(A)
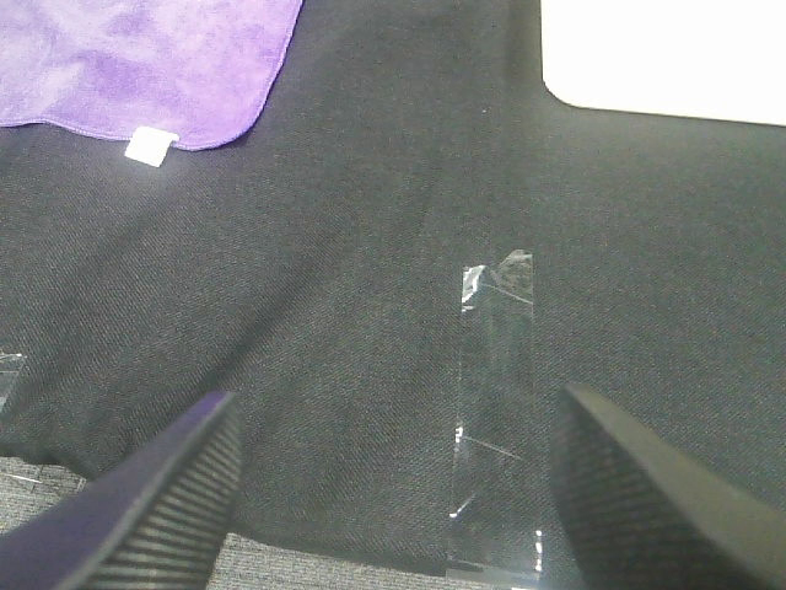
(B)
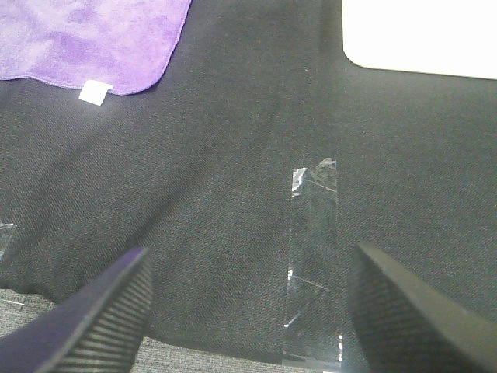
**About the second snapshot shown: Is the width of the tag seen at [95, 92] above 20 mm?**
yep

